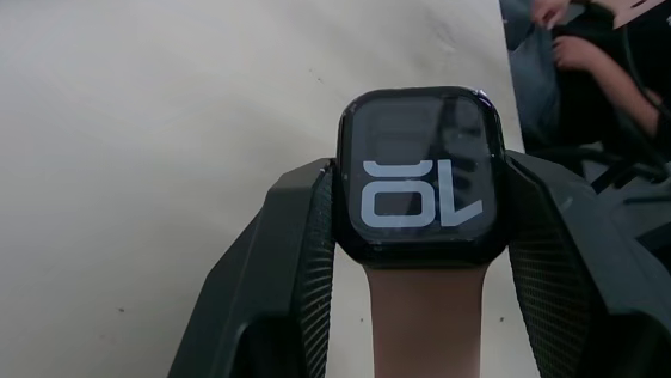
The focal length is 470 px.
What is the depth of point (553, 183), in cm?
7.7
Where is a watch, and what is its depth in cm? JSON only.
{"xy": [418, 202], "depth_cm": 8.8}
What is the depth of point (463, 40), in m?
0.333
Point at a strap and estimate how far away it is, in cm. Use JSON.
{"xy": [425, 310], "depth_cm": 9.2}
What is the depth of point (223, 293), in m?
0.062
